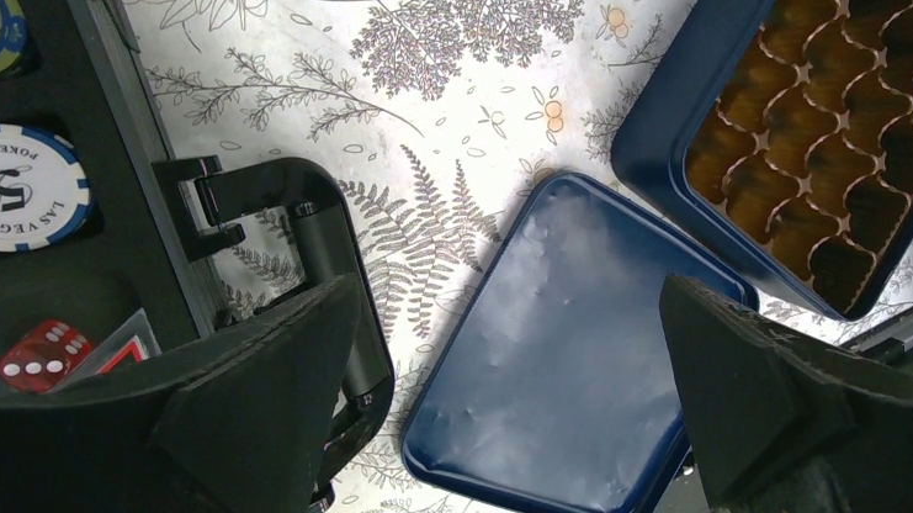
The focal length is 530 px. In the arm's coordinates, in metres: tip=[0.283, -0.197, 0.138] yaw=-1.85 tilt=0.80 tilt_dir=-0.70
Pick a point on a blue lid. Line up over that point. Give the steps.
Blue lid: pixel (545, 429)
Spot straight below the gripper: (416, 222)
Offset right in the image ~ 0.074 m
Offset up in the image ~ -0.132 m
Image right, in the arm's axes = (cos(yaw), sin(yaw)) = (cos(-1.85), sin(-1.85)) = (-0.276, -0.961)
Image up, in the arm's axes = (-sin(yaw), cos(yaw)) = (0.961, -0.276)
Move = offset right * image right + offset up * image up = 0.074 * (-0.276, -0.961) + (-0.132) * (0.961, -0.276) = (-0.147, -0.035) m
New position = tip + move = (0.283, -0.197) + (-0.147, -0.035) = (0.136, -0.232) m
Length of the move = sqrt((-0.147)**2 + (-0.035)**2) = 0.151 m
Lined up to begin with (within 0.02 m)? 0.151 >= 0.02, so no
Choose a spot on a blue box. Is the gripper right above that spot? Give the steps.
Blue box: pixel (816, 241)
Spot straight below the gripper: (416, 222)
Offset right in the image ~ 0.237 m
Offset up in the image ~ -0.021 m
Image right, in the arm's axes = (cos(yaw), sin(yaw)) = (cos(-1.85), sin(-1.85)) = (-0.276, -0.961)
Image up, in the arm's axes = (-sin(yaw), cos(yaw)) = (0.961, -0.276)
Move = offset right * image right + offset up * image up = 0.237 * (-0.276, -0.961) + (-0.021) * (0.961, -0.276) = (-0.086, -0.222) m
New position = tip + move = (0.283, -0.197) + (-0.086, -0.222) = (0.197, -0.419) m
Length of the move = sqrt((-0.086)**2 + (-0.222)**2) = 0.238 m
Lined up (within 0.02 m)? 0.238 >= 0.02, so no
